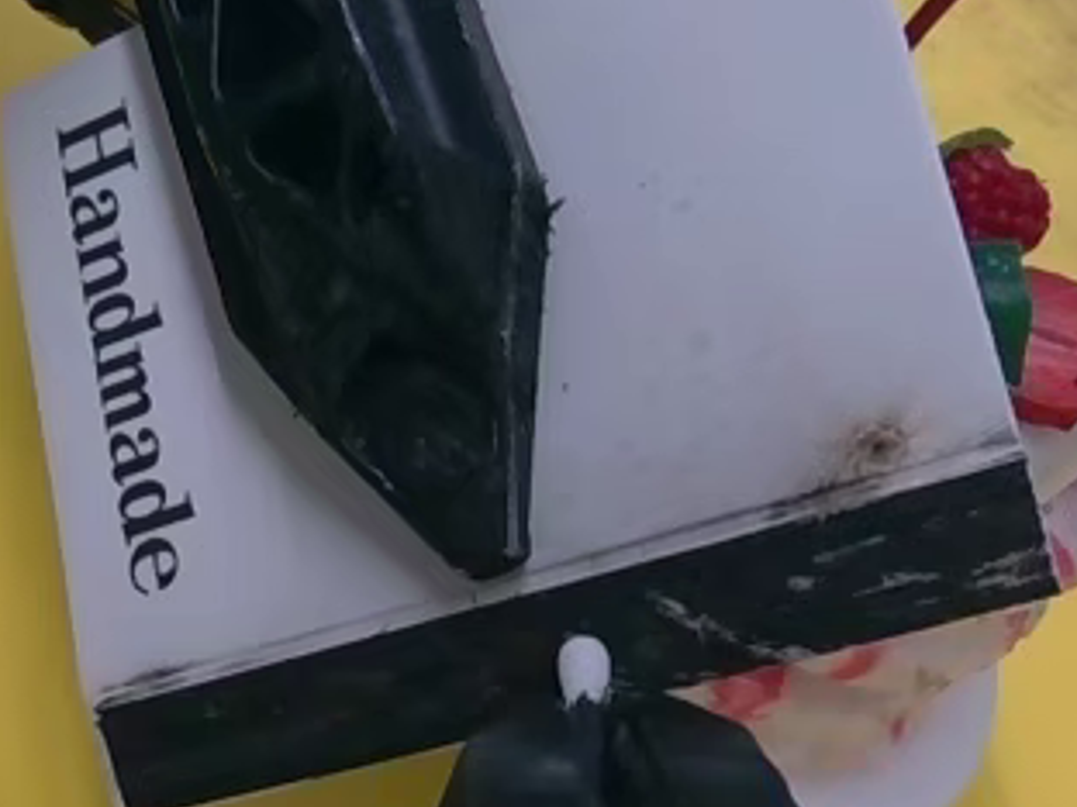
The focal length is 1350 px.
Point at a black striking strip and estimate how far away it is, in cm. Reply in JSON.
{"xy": [937, 553], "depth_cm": 10.2}
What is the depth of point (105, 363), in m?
0.131
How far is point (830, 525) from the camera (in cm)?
10.4
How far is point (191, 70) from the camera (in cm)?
11.9
